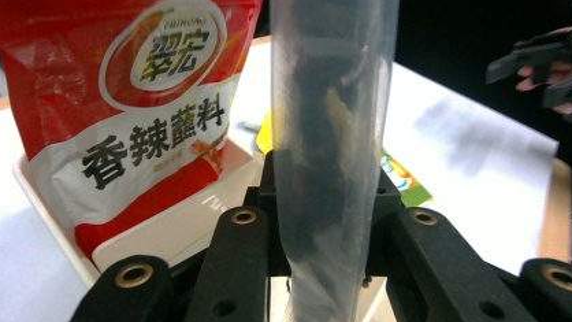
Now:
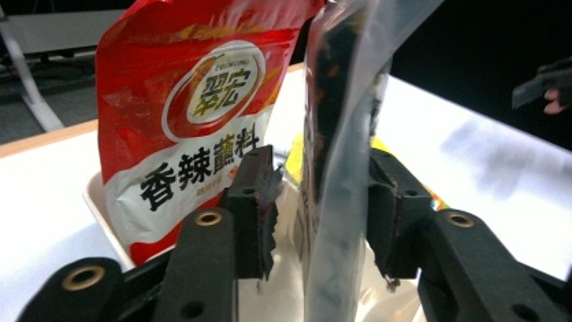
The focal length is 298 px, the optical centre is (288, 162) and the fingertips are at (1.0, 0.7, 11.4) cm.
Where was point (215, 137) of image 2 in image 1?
[172, 107]
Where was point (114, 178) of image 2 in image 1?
[43, 152]
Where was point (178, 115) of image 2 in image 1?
[121, 79]
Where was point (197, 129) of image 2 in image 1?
[148, 97]
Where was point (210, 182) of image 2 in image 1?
[168, 157]
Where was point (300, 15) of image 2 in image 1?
out of view
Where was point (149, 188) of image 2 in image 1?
[94, 164]
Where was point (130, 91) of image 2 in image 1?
[49, 46]
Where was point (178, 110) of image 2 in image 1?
[120, 73]
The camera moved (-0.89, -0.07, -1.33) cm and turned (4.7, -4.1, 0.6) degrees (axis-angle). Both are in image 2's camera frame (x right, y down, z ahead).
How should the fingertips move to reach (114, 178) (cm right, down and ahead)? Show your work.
Match in image 1: (43, 152)
Lens distortion: small
Corrected for the turn = (43, 152) rotated by (-4.7, 4.1, -0.6) degrees = (77, 179)
Disparity in x = 77 − 114 = -37 px
Pixels from centre = 77 − 288 = -211 px
Depth = (focal length × move right − pixels from centre × move ahead) ÷ disparity = (298 × (-0.89) − (-211) × (-1.33)) ÷ (-37) = (-265.22 − 280.63) ÷ (-37) = -545.85 ÷ (-37) = 14.8 cm
Right of the camera = (x − centre x) × depth ÷ focal length = (114 − 288) × 14.8 ÷ 298 = -8.6 cm
Down from the camera = (y − centre y) × depth ÷ focal length = (178 − 162) × 14.8 ÷ 298 = 0.8 cm
Offset = (right, down, depth) − fingertips = (-8.6, 0.8, 14.8) − (1.0, 0.7, 11.4) = (-9.6, 0.1, 3.4) cm
Between the fingers? no
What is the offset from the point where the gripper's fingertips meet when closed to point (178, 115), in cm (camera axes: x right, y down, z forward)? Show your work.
Match in image 1: (121, 79)
Lens distortion: small
Corrected for the turn = (121, 79) rotated by (-4.7, 4.1, -0.6) degrees = (150, 109)
Disparity in x = 150 − 178 = -28 px
Pixels from centre = 150 − 288 = -138 px
Depth = (focal length × move right − pixels from centre × move ahead) ÷ disparity = (298 × (-0.89) − (-138) × (-1.33)) ÷ (-28) = (-265.22 − 183.54) ÷ (-28) = -448.76 ÷ (-28) = 16.0 cm
Right of the camera = (x − centre x) × depth ÷ focal length = (178 − 288) × 16.0 ÷ 298 = -5.9 cm
Down from the camera = (y − centre y) × depth ÷ focal length = (115 − 162) × 16.0 ÷ 298 = -2.5 cm
Offset = (right, down, depth) − fingertips = (-5.9, -2.5, 16.0) − (1.0, 0.7, 11.4) = (-6.9, -3.2, 4.6) cm
Between the fingers? no
